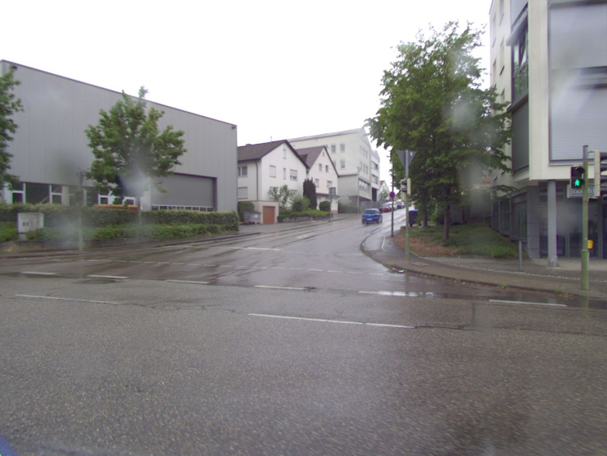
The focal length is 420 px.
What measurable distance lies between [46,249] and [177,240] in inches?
284

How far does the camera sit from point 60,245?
22.7 m

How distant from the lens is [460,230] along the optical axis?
1072 inches

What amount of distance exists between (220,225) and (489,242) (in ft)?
65.2

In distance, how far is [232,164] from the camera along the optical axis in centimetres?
4739

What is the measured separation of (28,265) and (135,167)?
907 cm

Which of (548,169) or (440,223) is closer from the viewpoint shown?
(548,169)

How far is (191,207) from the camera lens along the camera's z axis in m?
43.2

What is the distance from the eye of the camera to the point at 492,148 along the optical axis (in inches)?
665

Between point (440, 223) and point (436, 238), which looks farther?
point (440, 223)

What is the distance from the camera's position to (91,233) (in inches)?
954

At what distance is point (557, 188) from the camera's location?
46.0 feet

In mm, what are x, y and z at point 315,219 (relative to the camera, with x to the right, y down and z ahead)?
(1540, -991, 52901)

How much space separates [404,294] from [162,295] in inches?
233

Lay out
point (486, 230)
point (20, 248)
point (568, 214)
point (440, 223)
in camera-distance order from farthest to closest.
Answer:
point (440, 223)
point (486, 230)
point (20, 248)
point (568, 214)

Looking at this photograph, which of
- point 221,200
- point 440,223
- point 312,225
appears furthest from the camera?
point 312,225

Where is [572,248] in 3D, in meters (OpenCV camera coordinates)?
(10.76, 0.79, 16.49)

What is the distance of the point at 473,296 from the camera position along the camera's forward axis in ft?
33.2

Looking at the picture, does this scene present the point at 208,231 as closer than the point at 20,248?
No

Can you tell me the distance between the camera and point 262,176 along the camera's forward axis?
54.1 metres

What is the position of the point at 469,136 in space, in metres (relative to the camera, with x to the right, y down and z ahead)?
(6.42, -3.45, 16.05)

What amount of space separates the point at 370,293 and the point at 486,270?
19.3 feet

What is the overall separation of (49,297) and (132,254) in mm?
12830
